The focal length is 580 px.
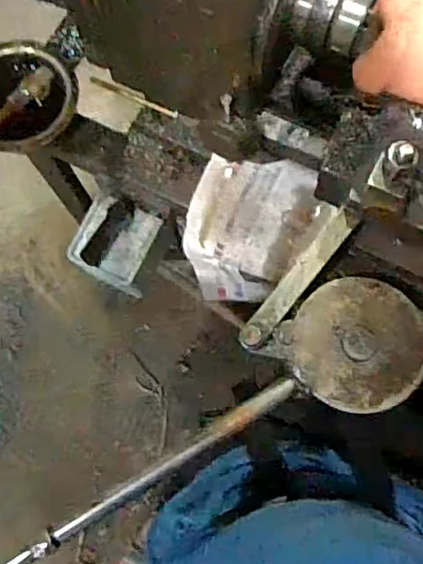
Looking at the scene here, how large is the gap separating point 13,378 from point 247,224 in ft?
3.21

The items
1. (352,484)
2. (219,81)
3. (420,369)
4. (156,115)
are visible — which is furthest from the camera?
(156,115)

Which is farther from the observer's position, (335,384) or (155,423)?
(155,423)

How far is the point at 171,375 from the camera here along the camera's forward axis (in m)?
1.35

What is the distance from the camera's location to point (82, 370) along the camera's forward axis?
1.48m

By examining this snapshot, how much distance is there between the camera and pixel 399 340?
435 millimetres

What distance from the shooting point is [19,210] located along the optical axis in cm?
143.8

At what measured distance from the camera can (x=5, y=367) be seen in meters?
1.40

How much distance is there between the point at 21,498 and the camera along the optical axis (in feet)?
4.64

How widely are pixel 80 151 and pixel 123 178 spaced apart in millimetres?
64

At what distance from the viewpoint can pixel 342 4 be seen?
0.42 meters

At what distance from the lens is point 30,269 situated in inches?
56.20

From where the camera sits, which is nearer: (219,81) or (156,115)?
(219,81)

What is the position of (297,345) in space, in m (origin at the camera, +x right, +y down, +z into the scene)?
(0.064, 0.048, 0.442)

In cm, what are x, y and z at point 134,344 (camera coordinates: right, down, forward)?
(-17.8, 14.3, 134.2)

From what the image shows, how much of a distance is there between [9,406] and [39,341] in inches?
6.57

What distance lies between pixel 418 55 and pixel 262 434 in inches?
16.10

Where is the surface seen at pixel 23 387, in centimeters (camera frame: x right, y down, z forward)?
(-45.6, 25.6, 142.1)

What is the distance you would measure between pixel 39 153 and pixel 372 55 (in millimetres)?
530

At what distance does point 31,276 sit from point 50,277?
0.05 m

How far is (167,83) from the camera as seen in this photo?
0.51 m

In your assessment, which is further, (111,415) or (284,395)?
(111,415)

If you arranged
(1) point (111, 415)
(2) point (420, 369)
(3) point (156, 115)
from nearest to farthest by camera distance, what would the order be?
1. (2) point (420, 369)
2. (3) point (156, 115)
3. (1) point (111, 415)
